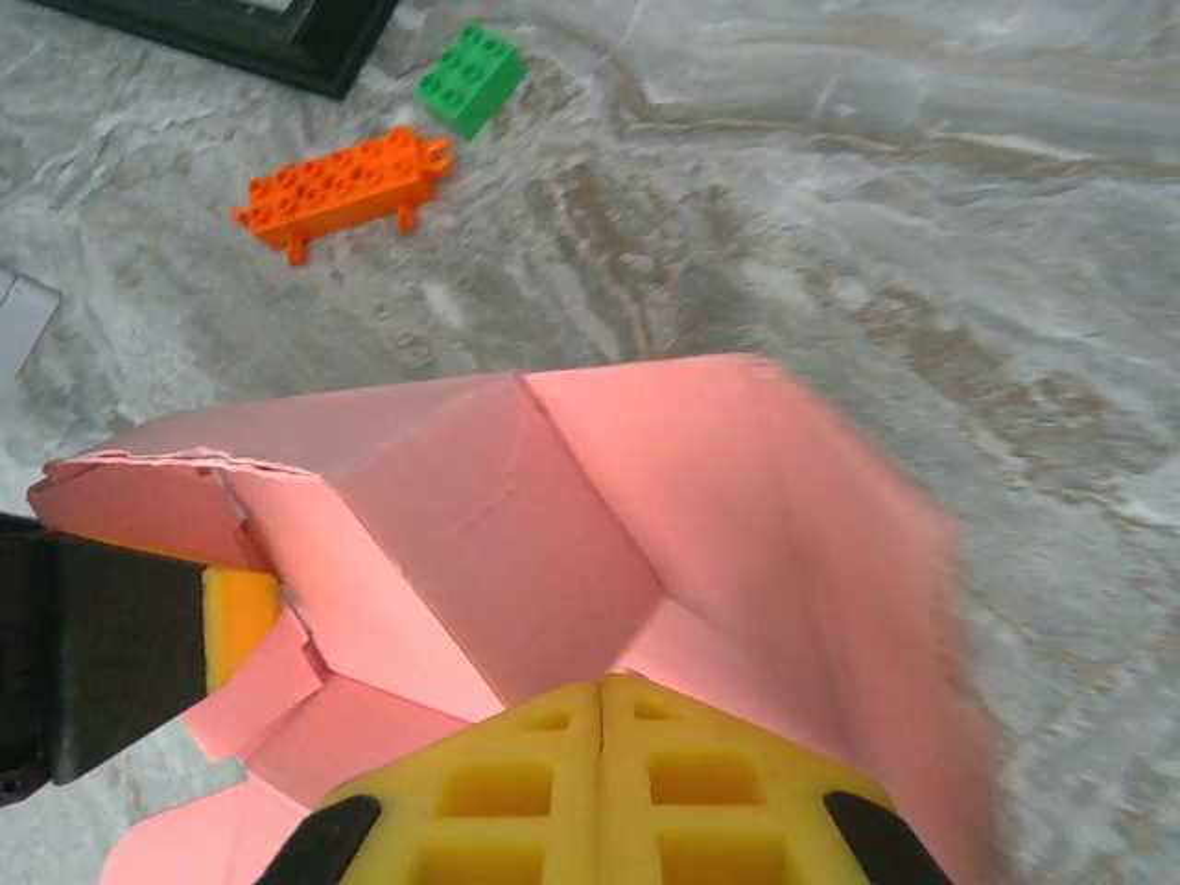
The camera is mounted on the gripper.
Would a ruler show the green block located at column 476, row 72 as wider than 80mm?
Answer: no
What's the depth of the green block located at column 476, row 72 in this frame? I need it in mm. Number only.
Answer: 348
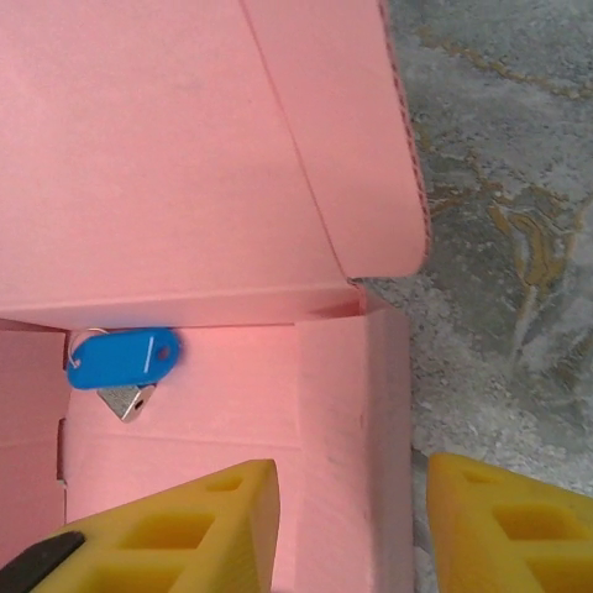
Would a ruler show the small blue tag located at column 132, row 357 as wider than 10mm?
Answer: yes
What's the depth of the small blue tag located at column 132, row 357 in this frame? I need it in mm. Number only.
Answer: 178
